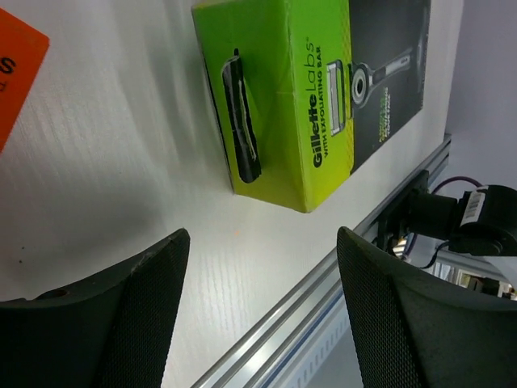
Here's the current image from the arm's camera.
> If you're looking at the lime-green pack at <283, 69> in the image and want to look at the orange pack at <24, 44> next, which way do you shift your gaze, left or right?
left
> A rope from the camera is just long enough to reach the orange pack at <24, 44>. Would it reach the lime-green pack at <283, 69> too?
no
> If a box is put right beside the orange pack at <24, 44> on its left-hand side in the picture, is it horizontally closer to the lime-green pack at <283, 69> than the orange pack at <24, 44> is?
no
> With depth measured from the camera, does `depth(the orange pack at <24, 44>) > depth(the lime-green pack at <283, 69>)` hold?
no
